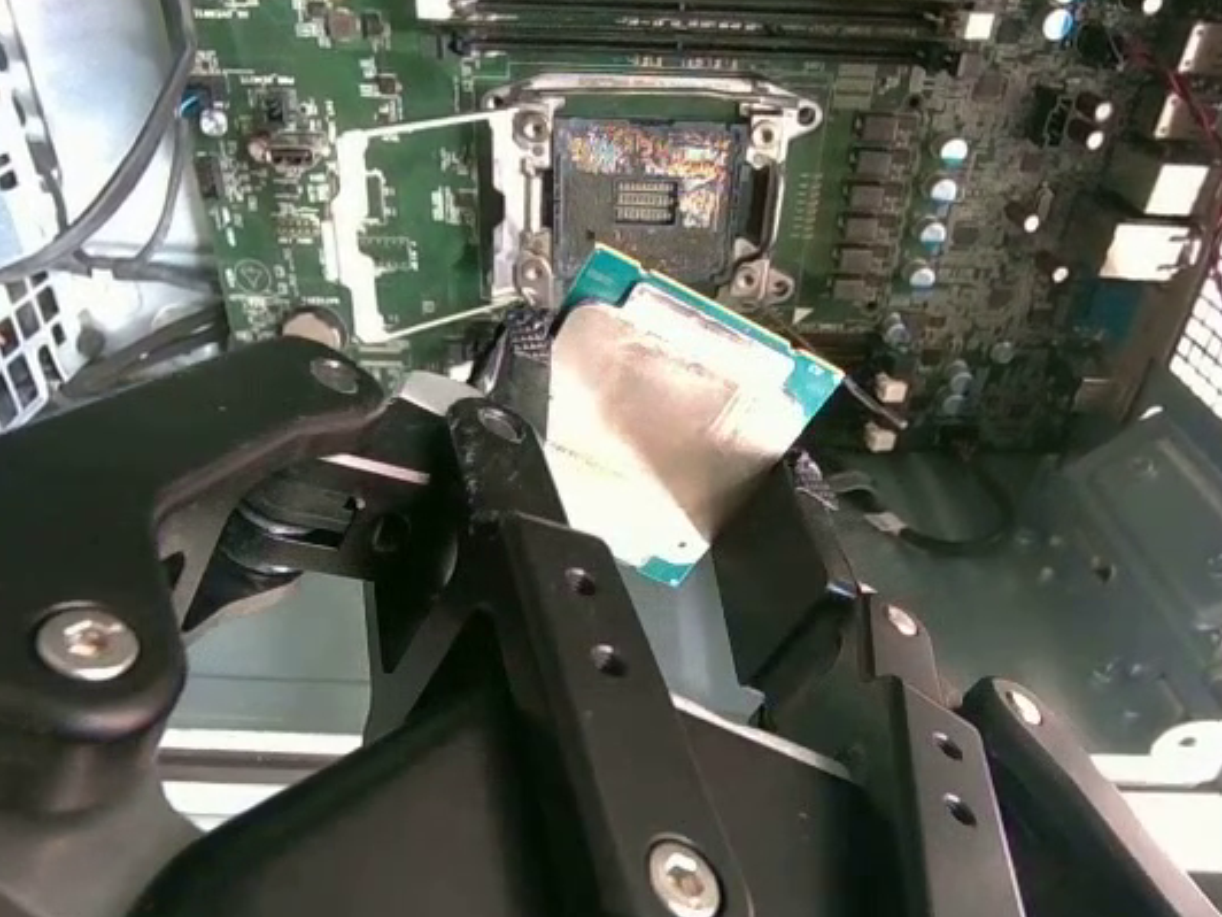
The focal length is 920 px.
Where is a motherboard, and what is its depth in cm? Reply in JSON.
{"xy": [908, 150], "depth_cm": 27.9}
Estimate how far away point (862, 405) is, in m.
0.323
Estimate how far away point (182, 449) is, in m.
0.081
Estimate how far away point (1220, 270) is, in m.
0.259
